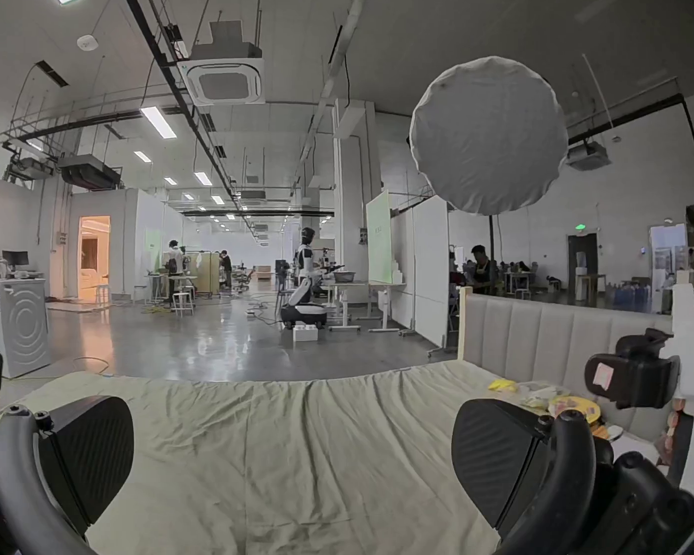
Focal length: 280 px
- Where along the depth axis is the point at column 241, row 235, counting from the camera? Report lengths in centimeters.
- Somewhere near 729.5 cm.
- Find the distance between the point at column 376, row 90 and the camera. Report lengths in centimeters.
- The depth is 576.8 cm.
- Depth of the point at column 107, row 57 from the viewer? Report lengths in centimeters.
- It's about 297.0 cm away.
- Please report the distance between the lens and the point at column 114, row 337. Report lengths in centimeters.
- Close to 304.9 cm.
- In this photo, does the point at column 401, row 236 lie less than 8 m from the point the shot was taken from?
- yes
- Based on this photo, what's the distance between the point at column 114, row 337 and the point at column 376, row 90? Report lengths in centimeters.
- Just about 721.0 cm.
